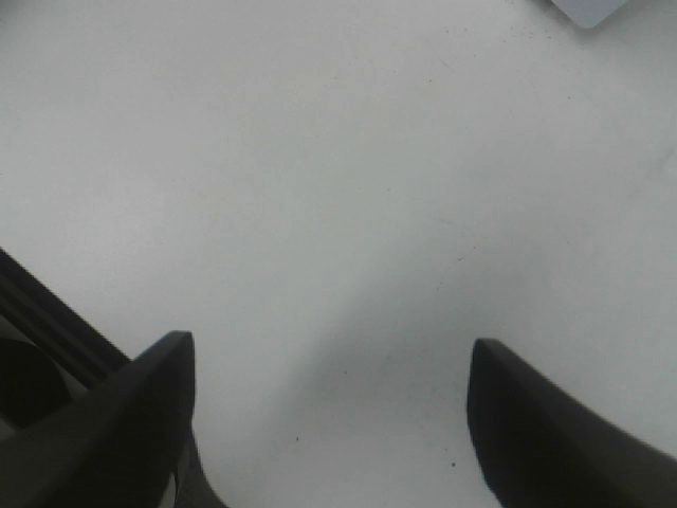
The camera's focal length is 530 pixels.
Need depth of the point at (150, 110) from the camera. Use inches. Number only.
12
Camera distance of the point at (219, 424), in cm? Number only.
29
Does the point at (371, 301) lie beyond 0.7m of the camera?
no
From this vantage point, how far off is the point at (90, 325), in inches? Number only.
11
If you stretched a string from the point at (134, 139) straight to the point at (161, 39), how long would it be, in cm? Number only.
6
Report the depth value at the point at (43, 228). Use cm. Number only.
29
